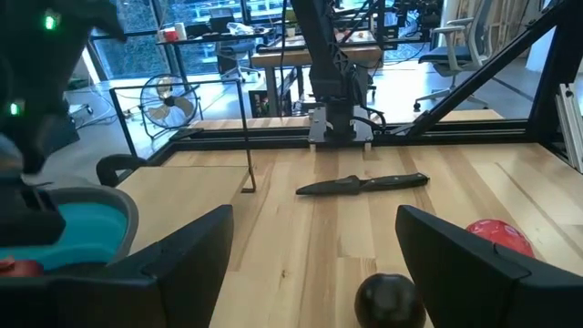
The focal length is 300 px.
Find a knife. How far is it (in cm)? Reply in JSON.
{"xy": [347, 186], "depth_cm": 45.4}
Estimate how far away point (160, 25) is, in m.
3.744
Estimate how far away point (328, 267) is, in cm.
33.3
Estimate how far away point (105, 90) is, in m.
3.963
